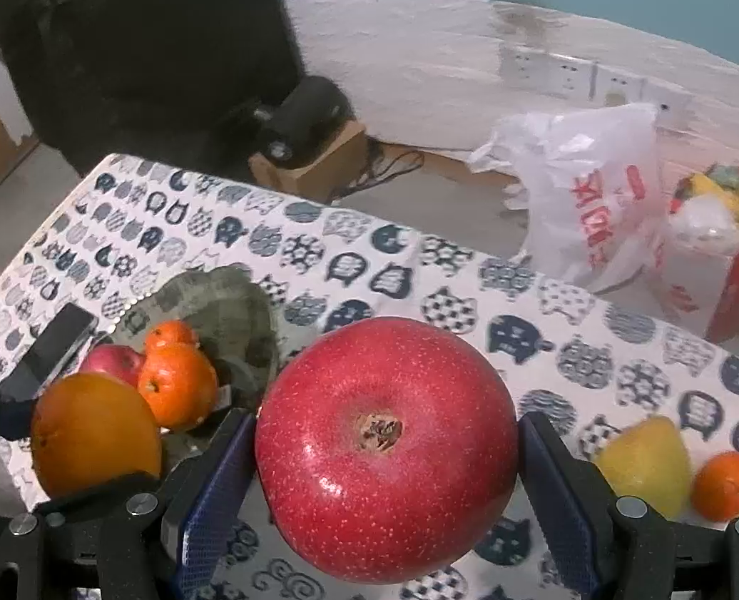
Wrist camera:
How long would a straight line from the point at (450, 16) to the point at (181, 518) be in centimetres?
83.7 centimeters
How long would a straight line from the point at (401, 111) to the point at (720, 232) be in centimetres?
70.6 centimeters
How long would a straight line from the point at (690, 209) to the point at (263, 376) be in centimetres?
57.7 centimeters
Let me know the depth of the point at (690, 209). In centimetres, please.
48.2 centimeters
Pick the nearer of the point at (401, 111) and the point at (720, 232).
the point at (720, 232)
